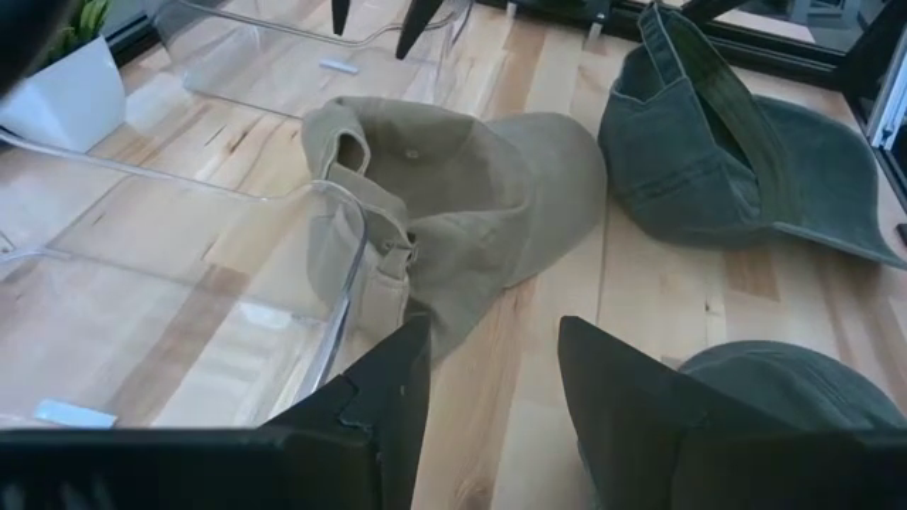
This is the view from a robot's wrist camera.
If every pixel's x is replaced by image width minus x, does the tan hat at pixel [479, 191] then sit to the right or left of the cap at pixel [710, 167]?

Right.

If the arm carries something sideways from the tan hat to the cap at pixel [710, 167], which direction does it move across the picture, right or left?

Right.

